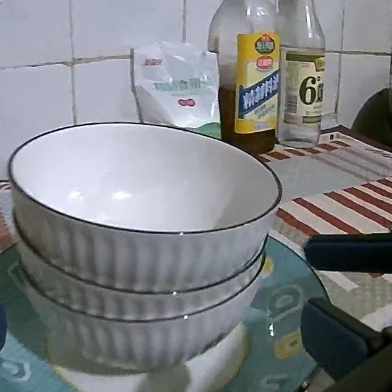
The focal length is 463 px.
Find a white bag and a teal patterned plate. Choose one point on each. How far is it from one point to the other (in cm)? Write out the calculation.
White bag: at (178, 85), depth: about 56.6 cm
Teal patterned plate: at (286, 313), depth: about 24.5 cm
Difference in the image plane: about 20.6 cm
Depth difference = 56.6 - 24.5 = 32.1 cm
Distance = sqrt(difference in the image plane^2 + depth difference^2) = sqrt(20.6^2 + 32.1^2) = 38.1 cm
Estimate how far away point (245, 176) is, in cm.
22.5
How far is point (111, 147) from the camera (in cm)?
24.3
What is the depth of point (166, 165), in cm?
24.7
